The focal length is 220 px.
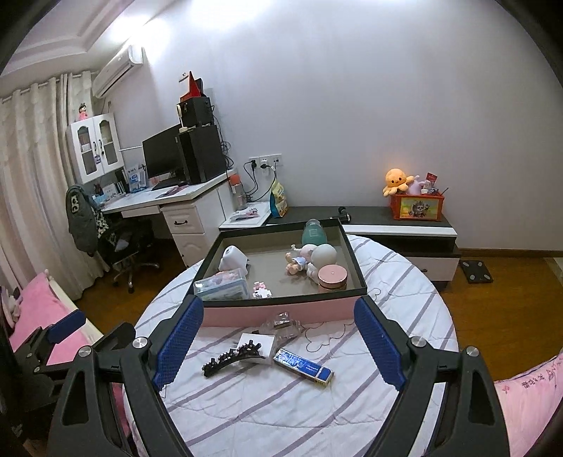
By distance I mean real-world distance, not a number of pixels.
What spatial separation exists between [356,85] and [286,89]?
0.446 meters

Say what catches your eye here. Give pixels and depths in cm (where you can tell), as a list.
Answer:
- clear case [225,283]
- white charger [266,343]: 26.9 cm
- clear bottle [282,323]
- black hair clip [232,359]: 25.1 cm
- doll [299,258]: 40.6 cm
- blue flat box [303,367]: 23.4 cm

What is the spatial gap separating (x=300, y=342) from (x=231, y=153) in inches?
59.47

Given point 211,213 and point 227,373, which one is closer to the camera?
point 227,373

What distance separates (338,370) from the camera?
0.231m

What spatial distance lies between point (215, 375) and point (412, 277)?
364 mm

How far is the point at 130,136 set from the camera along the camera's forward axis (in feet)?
5.624

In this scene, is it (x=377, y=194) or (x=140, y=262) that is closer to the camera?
(x=377, y=194)

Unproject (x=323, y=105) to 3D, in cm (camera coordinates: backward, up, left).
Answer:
(-114.6, 84.5, -29.1)

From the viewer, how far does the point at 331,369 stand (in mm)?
235

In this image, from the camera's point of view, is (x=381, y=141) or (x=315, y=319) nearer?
(x=315, y=319)

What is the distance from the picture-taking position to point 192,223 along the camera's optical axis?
1.243 m

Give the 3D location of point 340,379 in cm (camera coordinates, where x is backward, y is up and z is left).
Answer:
(-21.8, -16.9, -7.7)

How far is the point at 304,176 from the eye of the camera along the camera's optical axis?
1.435m

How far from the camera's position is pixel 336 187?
1.400 m

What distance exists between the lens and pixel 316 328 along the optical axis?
0.299m

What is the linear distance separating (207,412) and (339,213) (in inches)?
51.38

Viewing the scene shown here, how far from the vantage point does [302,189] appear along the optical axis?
1.487 metres
